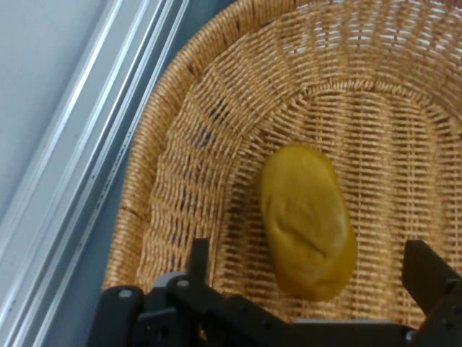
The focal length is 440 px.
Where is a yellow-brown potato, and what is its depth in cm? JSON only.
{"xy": [307, 220], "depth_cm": 23.4}
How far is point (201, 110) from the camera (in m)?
0.292
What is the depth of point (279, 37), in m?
0.295
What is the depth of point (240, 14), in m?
0.268
